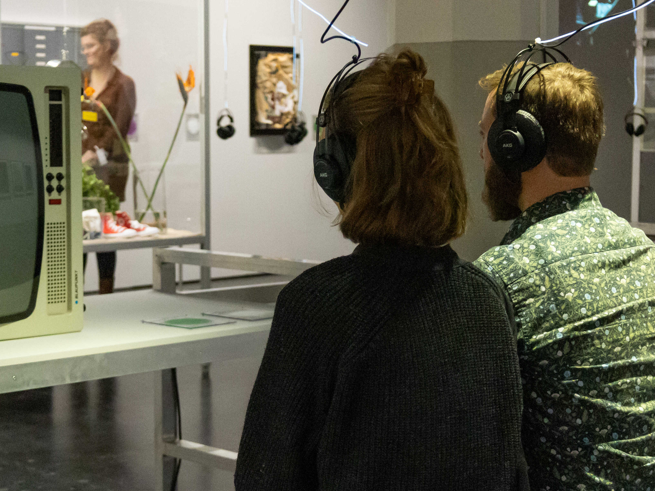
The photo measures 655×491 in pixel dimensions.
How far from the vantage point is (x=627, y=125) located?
28.0ft

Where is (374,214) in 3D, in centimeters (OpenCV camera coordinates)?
(6, -4, 162)

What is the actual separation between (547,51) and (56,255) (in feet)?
3.57

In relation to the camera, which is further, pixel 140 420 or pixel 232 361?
pixel 232 361

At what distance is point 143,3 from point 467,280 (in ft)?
18.3

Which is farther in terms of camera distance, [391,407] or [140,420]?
[140,420]

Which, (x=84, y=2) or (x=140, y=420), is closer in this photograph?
(x=140, y=420)

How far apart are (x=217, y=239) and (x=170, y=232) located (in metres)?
2.21

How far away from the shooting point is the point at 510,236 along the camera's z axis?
193 centimetres

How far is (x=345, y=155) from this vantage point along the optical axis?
1.71m

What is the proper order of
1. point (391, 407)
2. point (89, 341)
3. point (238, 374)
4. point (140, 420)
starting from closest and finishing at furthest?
point (391, 407) < point (89, 341) < point (140, 420) < point (238, 374)

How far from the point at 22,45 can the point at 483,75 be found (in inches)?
173

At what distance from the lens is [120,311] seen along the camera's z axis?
2.94 meters

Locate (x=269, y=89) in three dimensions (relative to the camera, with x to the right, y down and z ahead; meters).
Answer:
(-0.45, -1.20, 9.32)

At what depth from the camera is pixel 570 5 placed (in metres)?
11.2

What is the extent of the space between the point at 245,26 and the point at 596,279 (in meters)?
7.58

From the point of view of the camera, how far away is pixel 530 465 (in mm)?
1854

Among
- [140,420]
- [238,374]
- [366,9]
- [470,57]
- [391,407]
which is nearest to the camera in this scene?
[391,407]

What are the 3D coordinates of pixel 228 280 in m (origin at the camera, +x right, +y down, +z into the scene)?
(-0.74, 0.26, 9.04)

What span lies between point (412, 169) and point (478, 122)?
1.80 m

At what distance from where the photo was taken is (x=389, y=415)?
5.19 feet

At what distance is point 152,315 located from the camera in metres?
2.88

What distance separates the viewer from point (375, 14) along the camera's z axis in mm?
10177
